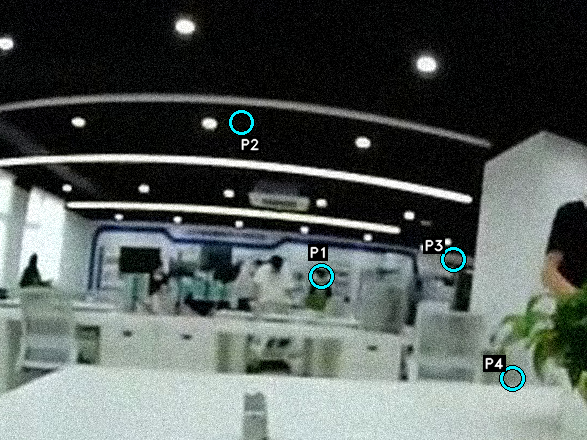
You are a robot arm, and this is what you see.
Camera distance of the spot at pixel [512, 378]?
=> 2.53 m
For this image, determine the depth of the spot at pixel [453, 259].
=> 5.06 m
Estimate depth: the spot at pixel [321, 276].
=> 5.39 m
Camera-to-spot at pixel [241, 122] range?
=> 4.68 m
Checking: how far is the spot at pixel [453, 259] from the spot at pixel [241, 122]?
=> 2.85 m
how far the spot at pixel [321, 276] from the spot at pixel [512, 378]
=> 3.06 m
